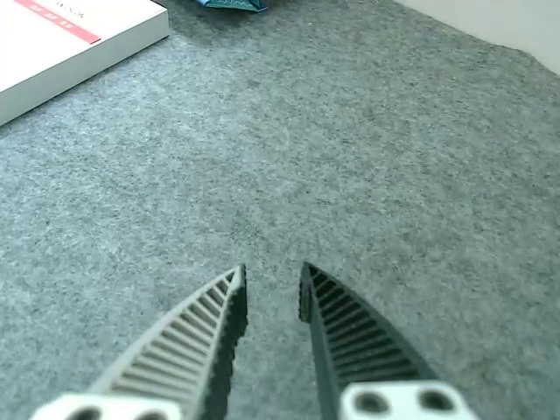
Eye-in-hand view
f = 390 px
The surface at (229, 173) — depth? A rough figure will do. 25 centimeters or so.
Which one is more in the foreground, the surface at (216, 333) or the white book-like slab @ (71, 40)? It's the surface at (216, 333).
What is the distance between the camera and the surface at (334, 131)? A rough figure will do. Close to 28 centimeters.
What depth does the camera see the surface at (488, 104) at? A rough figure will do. The surface at (488, 104) sits about 33 centimeters away.
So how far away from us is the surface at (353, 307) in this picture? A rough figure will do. 11 centimeters.
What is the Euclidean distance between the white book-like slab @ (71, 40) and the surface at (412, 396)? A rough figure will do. Somewhere around 30 centimeters.
